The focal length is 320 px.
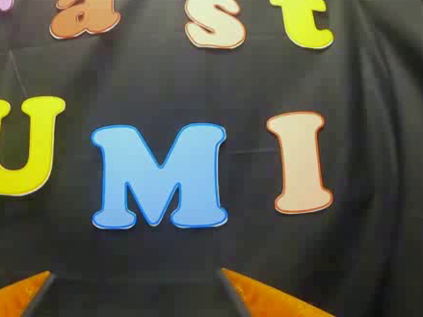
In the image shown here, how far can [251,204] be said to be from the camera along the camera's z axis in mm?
846

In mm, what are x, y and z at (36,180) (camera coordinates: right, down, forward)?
(-490, 76, 793)

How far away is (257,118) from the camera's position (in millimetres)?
885

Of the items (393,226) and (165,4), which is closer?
(393,226)

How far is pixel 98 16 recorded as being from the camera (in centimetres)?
90.3

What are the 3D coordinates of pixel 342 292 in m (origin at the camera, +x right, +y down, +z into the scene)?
(0.409, 0.440, 0.802)

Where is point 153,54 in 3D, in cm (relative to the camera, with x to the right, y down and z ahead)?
(-16.3, -36.0, 89.3)

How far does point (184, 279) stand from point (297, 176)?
0.439 m

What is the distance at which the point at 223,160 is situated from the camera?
2.807 ft

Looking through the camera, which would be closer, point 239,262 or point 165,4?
point 239,262

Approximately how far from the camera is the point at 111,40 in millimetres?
890

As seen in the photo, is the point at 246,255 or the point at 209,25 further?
the point at 209,25

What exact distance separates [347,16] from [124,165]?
96.9 centimetres

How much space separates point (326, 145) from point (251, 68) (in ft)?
1.103

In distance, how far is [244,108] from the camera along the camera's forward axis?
887 mm

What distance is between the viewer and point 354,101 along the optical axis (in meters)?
0.901

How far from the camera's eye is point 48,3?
0.906 metres

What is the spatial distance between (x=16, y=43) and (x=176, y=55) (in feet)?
1.832

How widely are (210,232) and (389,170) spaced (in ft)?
1.844

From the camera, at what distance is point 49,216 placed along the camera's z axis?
0.786 metres

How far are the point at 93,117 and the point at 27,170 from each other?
0.865ft
